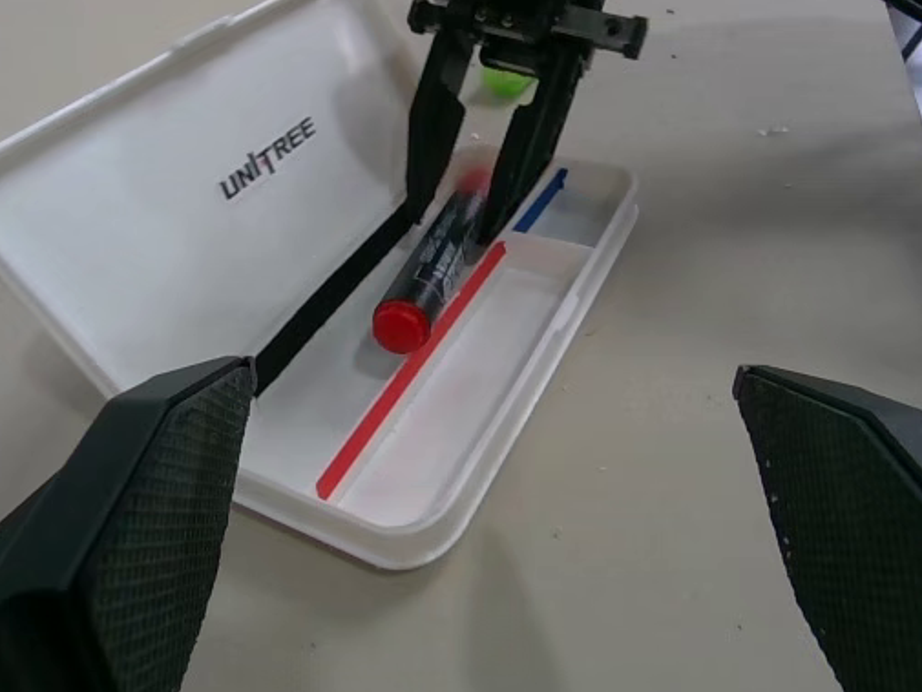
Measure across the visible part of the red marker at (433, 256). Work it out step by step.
Physical size ≈ 1.9 cm
Opposite edges: (417, 247), (461, 273)
Size in the image = sqrt((461 - 417)^2 + (273 - 247)^2) = 51 px
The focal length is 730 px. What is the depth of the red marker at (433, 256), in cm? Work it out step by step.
Depth = focal length * physical size / size in the image = 730 * 1.9 / 51 = 27.2 cm
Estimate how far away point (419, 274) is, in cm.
26.3
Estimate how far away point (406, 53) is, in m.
0.308
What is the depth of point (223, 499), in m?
0.091
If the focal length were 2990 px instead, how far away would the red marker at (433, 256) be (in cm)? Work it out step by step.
Depth = focal length * physical size / size in the image = 2990 * 1.9 / 51 = 111.4 cm
